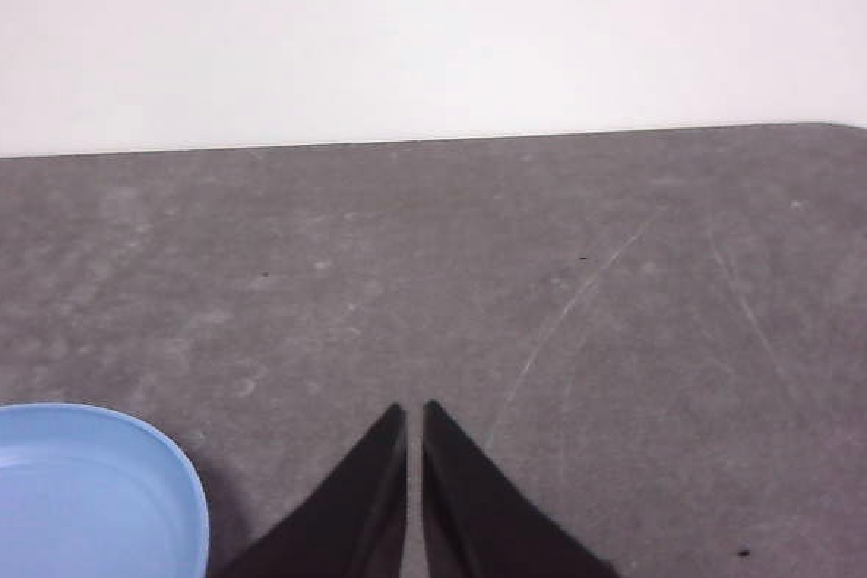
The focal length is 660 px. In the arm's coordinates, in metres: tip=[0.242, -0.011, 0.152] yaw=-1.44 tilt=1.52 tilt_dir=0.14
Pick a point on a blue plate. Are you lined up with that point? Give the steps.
Blue plate: at (57, 505)
Going straight down, the gripper lands: below the image
Gap right in the image ≈ -0.166 m
Gap up in the image ≈ 0.119 m
Image right, in the arm's axes = (cos(yaw), sin(yaw)) = (cos(-1.44), sin(-1.44)) = (0.130, -0.991)
Image up, in the arm's axes = (-sin(yaw), cos(yaw)) = (0.991, 0.130)
Move = gap right · image right + gap up · image up = -0.166 · (0.130, -0.991) + 0.119 · (0.991, 0.130) = (0.096, 0.180) m
Goal = tip + move = (0.242, -0.011) + (0.096, 0.180) = (0.338, 0.169) m
Distance to move = √(0.096² + 0.180²) = 0.204 m
Lined up (within 0.02 m)? 0.204 ≥ 0.02, so no
